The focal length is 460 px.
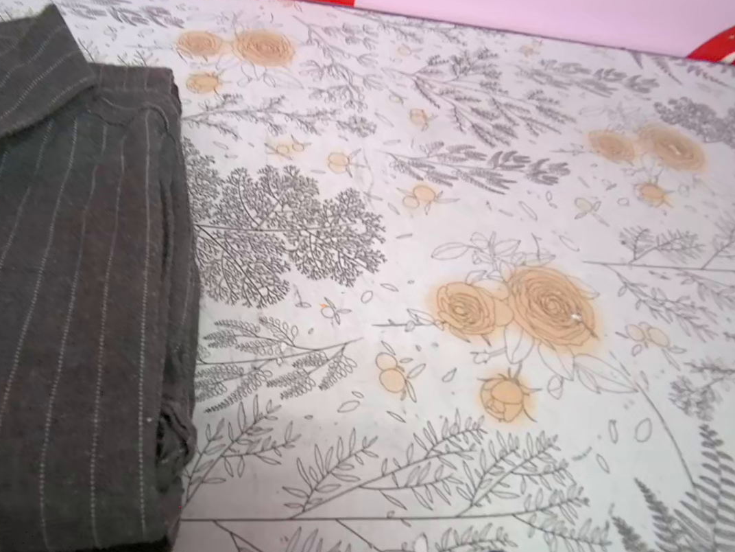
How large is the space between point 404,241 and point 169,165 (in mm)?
113

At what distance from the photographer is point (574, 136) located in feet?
1.056

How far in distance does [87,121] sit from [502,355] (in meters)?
0.190

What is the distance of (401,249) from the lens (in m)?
0.227

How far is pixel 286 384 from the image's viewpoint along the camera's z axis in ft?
0.555

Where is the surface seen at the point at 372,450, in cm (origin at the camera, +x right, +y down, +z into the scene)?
(0.0, 5.8, 16.5)

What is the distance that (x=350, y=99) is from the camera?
0.288 meters

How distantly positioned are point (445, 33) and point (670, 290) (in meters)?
0.217

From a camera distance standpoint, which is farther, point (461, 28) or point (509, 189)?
point (461, 28)

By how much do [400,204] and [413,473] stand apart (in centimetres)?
12.6

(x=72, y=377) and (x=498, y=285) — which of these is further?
(x=498, y=285)

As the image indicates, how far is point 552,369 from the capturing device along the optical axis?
21.1 cm

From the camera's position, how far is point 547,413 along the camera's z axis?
19.7 cm

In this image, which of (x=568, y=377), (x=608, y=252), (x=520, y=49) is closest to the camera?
(x=568, y=377)

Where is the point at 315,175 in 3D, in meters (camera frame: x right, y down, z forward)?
(-0.029, -0.047, 0.241)

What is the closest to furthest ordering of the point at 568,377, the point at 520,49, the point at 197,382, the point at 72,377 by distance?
the point at 72,377, the point at 197,382, the point at 568,377, the point at 520,49

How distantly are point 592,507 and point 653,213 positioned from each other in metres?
0.172

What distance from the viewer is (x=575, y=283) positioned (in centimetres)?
24.5

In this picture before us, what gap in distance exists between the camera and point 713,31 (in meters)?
0.464

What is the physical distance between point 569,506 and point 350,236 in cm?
12.9

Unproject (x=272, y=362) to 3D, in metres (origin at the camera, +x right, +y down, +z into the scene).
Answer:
(-0.037, 0.032, 0.172)

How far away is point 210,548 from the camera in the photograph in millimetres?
129

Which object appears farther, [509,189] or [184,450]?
[509,189]
